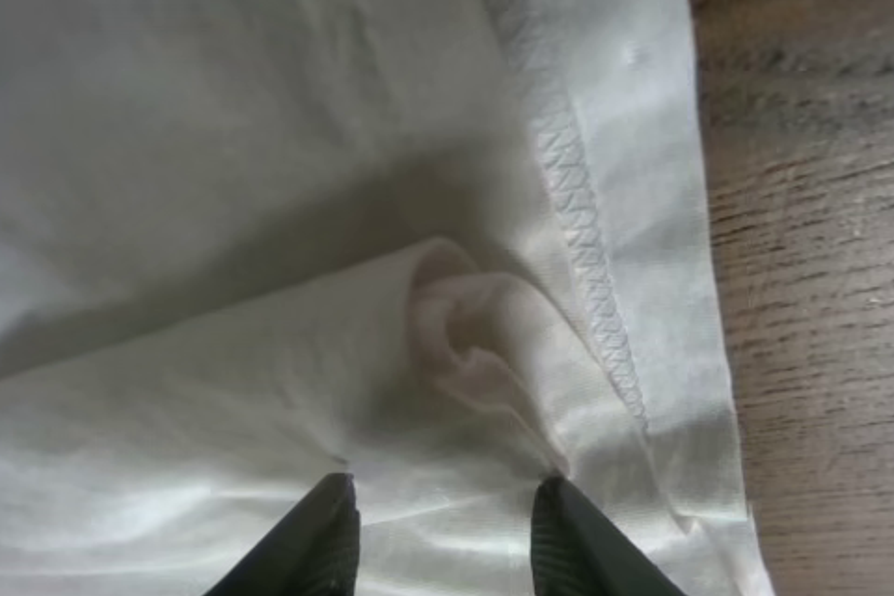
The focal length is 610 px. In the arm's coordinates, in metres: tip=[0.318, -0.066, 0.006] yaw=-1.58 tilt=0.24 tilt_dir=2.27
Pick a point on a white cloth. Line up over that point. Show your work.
White cloth: pixel (164, 129)
Spot straight below the gripper: (452, 462)
Error right in the picture ≈ -0.042 m
Error up in the picture ≈ 0.053 m
Picture right, in the arm's axes = (cos(yaw), sin(yaw)) = (cos(-1.58), sin(-1.58)) = (-0.009, -1.000)
Picture up, in the arm's axes = (-sin(yaw), cos(yaw)) = (1.000, -0.009)
Move = error right * picture right + error up * picture up = -0.042 * (-0.009, -1.000) + 0.053 * (1.000, -0.009) = (0.053, 0.042) m
Target = tip + move = (0.318, -0.066) + (0.053, 0.042) = (0.371, -0.024) m
Length of the move = sqrt(0.053^2 + 0.042^2) = 0.068 m
Lined up before moving (within 0.02 m)? 0.068 >= 0.02, so no
